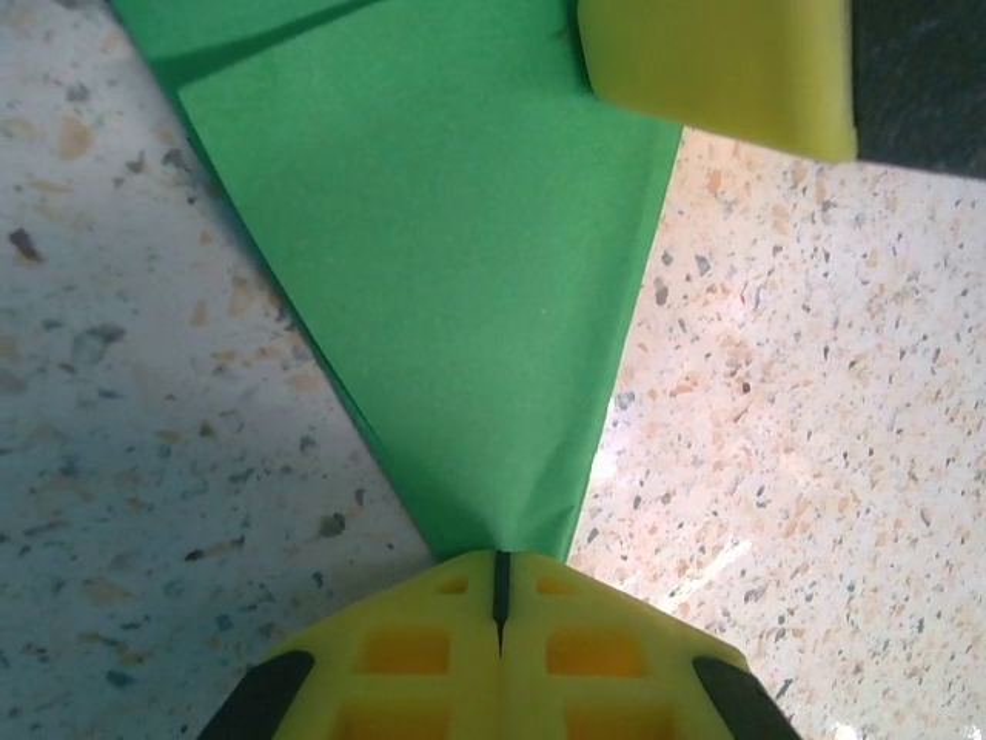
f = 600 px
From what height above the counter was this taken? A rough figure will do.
0.08 m.

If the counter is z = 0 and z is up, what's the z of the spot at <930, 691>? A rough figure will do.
0.00 m.

